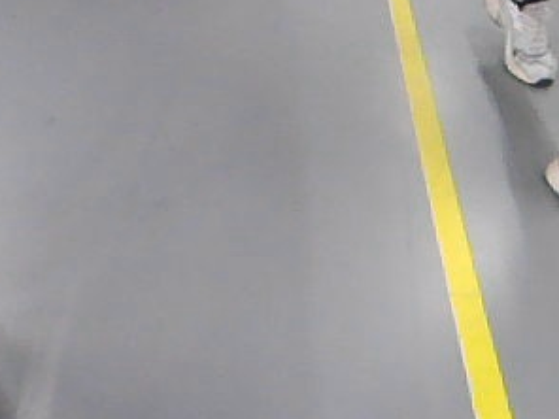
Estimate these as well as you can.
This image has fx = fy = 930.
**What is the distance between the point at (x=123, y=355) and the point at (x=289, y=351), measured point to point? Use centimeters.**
25 centimeters

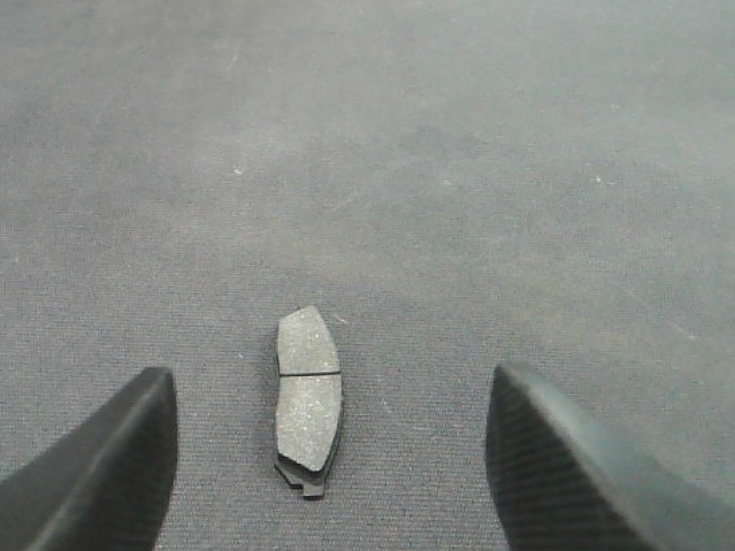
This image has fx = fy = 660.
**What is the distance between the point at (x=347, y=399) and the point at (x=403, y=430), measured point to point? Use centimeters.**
3 centimeters

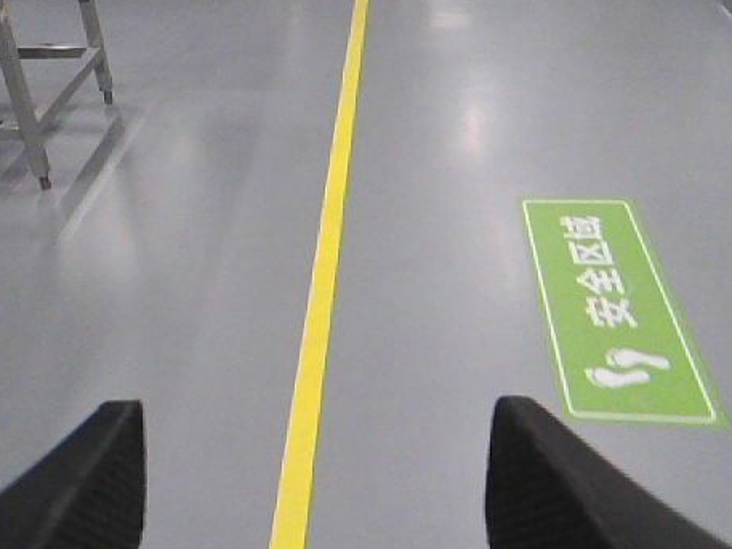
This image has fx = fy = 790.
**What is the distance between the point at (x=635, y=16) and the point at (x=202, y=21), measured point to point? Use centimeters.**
177 centimeters

